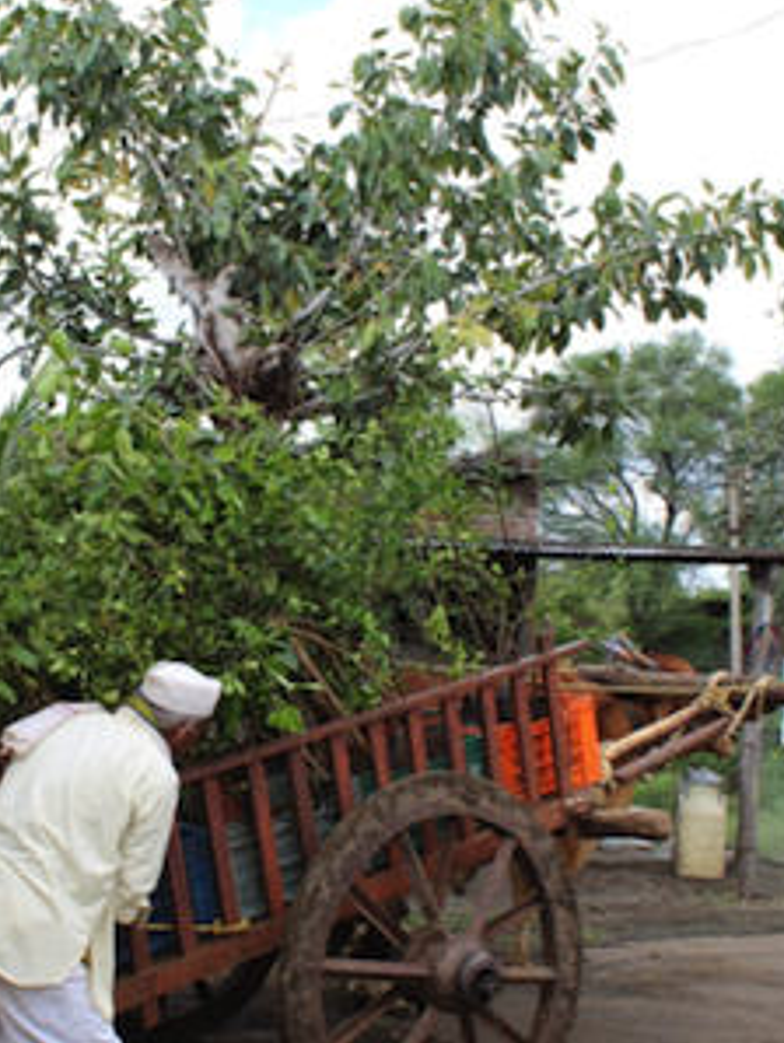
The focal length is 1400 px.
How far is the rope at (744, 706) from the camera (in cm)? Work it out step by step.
Edge pixels: (708, 681), (772, 681)
Real size ≈ 25.9 cm
Apparent size = 772 − 708 = 64 px
Depth = focal length × real size ÷ apparent size = 1400 × 25.9 ÷ 64 = 566.6 cm
